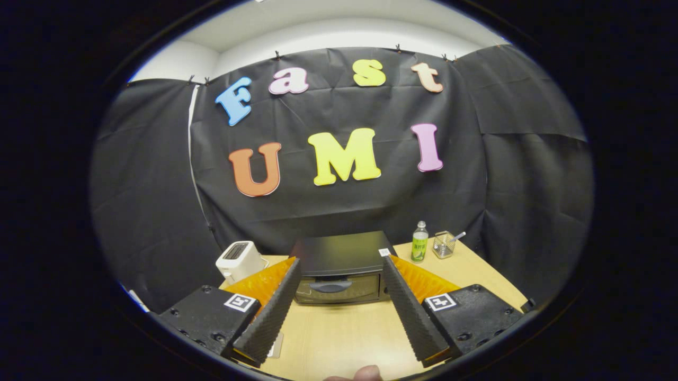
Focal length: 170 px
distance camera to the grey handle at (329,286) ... 361 mm
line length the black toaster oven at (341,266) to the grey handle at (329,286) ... 73 mm
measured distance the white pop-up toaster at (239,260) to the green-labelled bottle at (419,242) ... 681 mm
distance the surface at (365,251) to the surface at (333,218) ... 404 mm
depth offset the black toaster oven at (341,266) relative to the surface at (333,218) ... -447 mm
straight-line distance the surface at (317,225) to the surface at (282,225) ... 189 mm
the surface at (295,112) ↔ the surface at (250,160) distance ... 382 mm
